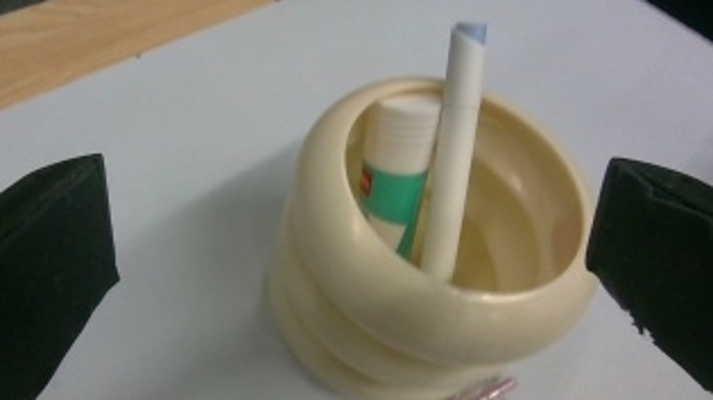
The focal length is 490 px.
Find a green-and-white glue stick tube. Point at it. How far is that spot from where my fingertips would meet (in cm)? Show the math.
Where the fingertips would meet: at (348, 185), depth ≈ 11.2 cm
Green-and-white glue stick tube: at (404, 114), depth ≈ 17.0 cm
Forward = object depth - fingertip depth = 17.0 - 11.2 = 5.8 cm
Right of the fingertips ≈ 2.5 cm
Down from the fingertips ≈ -2.1 cm
Distance = √(forward² + right² + down²) = √(5.8² + 2.5² + (-2.1)²) = 6.7 cm
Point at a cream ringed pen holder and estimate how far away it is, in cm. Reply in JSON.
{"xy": [401, 335], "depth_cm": 13.8}
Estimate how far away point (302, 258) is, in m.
0.160
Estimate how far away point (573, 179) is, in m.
0.166
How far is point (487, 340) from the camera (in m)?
0.135
